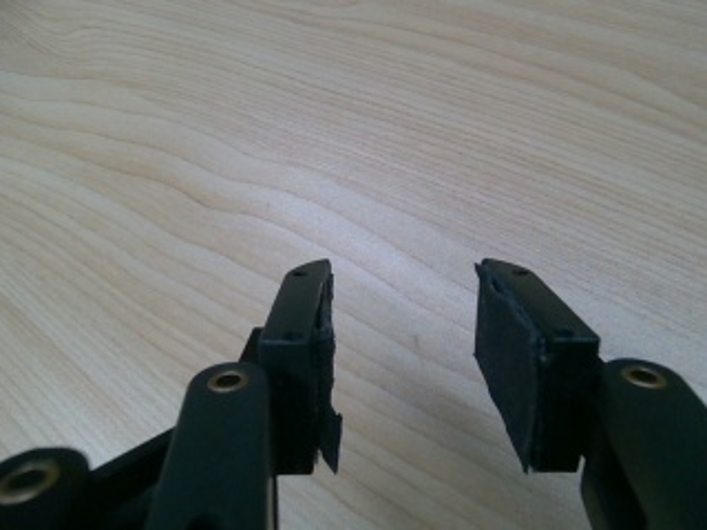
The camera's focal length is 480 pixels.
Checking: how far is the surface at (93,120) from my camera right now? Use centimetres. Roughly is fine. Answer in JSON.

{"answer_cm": 22}

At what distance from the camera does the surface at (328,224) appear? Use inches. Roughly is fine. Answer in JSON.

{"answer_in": 7}

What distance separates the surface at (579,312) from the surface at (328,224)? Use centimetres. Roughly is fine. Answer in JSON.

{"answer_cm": 9}

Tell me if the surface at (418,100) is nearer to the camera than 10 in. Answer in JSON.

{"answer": true}

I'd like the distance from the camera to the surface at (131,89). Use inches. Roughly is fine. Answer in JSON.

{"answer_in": 9}

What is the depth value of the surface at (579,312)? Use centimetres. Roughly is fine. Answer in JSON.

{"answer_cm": 14}

